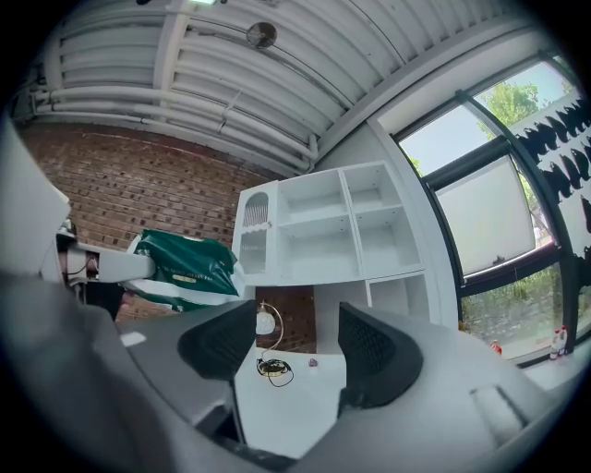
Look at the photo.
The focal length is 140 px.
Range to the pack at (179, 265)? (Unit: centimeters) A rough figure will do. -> 14 cm
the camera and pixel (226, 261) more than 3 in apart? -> yes
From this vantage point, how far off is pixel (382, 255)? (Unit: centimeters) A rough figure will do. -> 75 cm
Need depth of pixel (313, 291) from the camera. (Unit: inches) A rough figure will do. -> 52 in
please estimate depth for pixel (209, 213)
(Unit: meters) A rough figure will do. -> 0.98 m
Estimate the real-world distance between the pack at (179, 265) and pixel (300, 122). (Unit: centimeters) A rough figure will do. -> 172 cm
